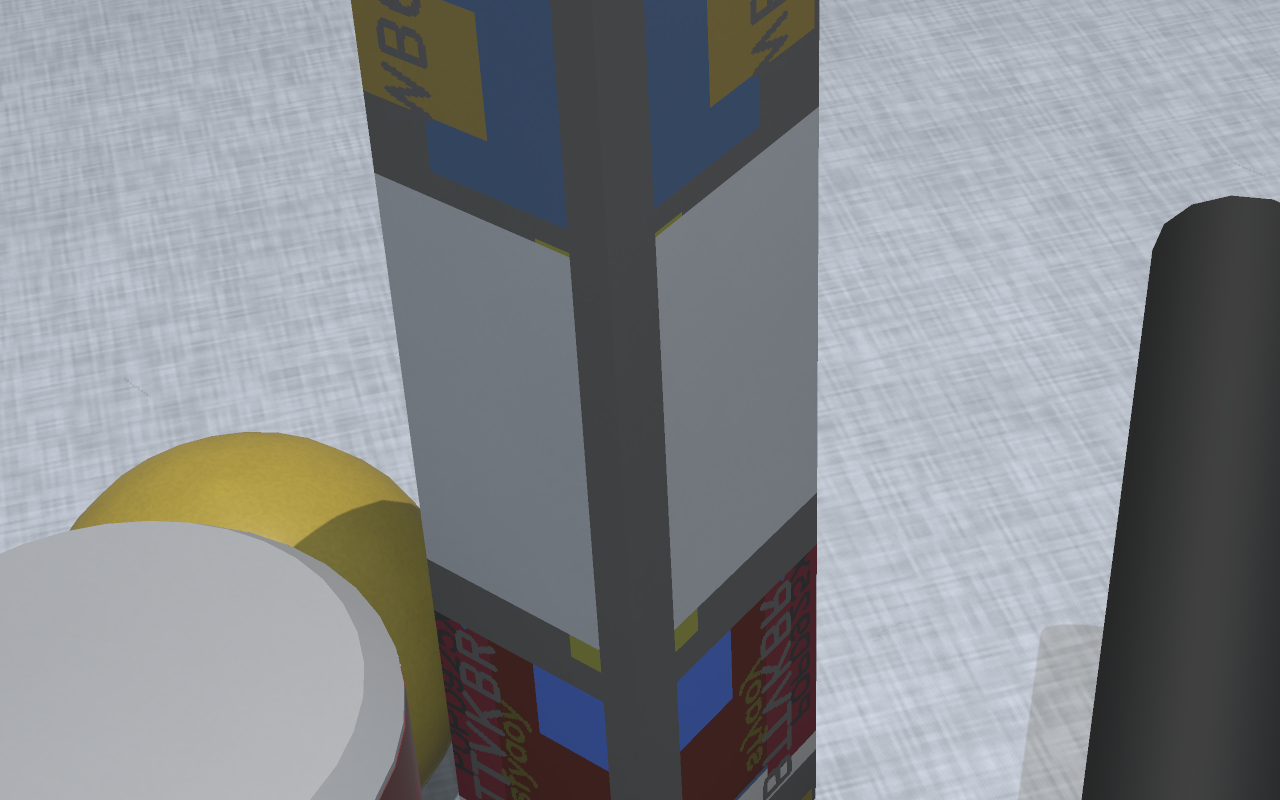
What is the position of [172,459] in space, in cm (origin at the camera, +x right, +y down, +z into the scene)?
(-7.3, 0.9, 38.1)

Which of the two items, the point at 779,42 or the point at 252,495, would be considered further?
the point at 252,495

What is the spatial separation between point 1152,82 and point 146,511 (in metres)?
0.298

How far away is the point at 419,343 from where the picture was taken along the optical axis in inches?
12.94

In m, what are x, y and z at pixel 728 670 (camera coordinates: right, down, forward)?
(0.013, 0.040, 0.363)

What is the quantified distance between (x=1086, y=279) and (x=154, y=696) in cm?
29.7

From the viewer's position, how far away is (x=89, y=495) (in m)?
0.478

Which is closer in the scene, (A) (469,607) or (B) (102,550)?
(B) (102,550)

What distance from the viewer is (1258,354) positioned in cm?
27.4

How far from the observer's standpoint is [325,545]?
1.205 ft

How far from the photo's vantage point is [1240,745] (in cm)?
24.3

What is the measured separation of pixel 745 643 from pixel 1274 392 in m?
0.114

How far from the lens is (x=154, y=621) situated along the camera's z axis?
276 mm

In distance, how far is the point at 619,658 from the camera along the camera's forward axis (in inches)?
13.37

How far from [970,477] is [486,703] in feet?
0.450

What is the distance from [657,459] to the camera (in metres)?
0.322

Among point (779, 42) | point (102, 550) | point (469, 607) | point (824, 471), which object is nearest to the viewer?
point (102, 550)

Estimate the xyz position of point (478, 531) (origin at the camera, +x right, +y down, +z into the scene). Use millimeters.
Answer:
(-23, 19, 345)

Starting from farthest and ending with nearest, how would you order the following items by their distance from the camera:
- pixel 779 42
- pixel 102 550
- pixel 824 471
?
pixel 824 471
pixel 779 42
pixel 102 550

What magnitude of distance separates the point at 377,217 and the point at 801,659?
0.660 feet

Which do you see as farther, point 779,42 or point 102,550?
point 779,42

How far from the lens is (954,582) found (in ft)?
1.473

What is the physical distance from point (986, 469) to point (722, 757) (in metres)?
0.121
